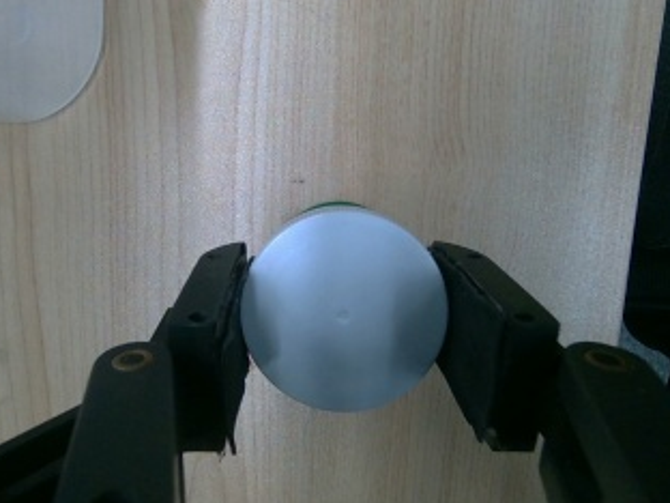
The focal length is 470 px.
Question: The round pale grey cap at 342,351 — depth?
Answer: approx. 8.6cm

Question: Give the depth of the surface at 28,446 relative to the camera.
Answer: approx. 6.0cm

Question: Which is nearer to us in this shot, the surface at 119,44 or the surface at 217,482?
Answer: the surface at 119,44

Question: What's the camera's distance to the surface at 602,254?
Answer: approx. 14.4cm

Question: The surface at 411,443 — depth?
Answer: approx. 15.2cm

